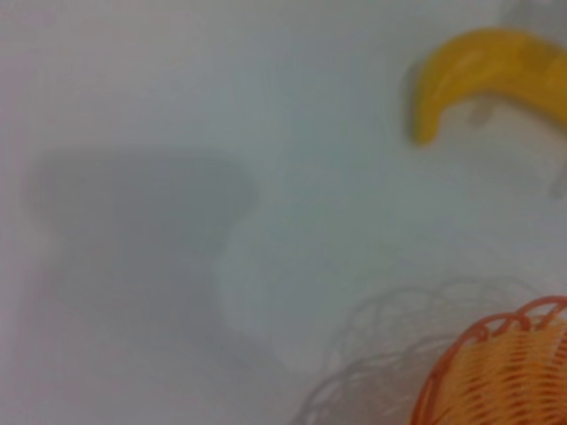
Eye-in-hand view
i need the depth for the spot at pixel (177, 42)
It's 0.331 m away.
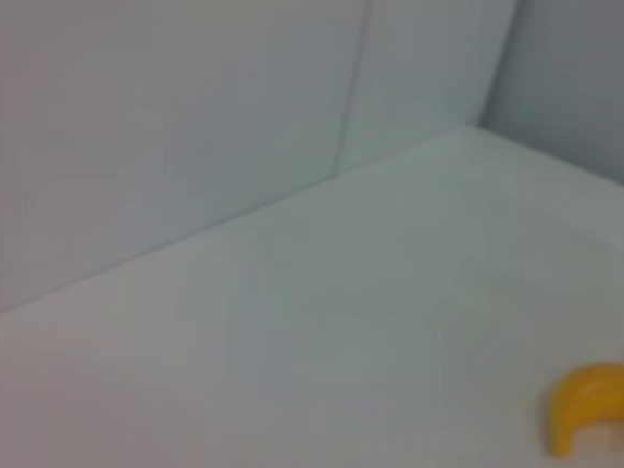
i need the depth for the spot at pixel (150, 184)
It's 0.519 m away.
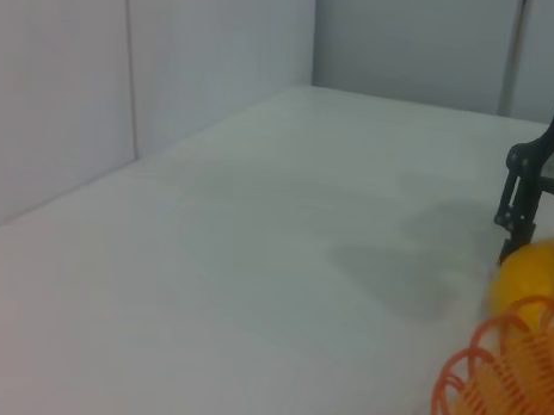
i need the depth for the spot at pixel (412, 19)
It's 0.911 m away.
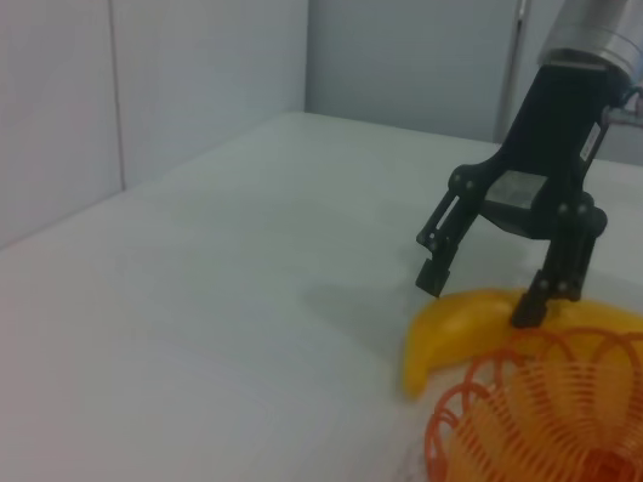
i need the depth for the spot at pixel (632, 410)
It's 0.350 m away.
